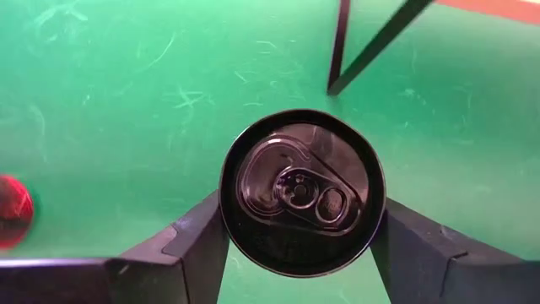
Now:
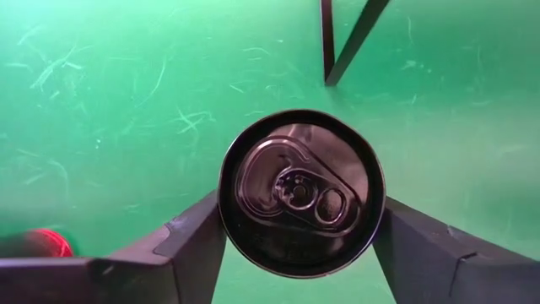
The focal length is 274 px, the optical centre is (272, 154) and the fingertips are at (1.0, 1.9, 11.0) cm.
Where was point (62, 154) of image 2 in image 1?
[45, 102]
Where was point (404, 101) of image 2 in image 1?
[397, 125]
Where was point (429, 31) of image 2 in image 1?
[430, 66]
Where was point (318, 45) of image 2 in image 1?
[329, 52]
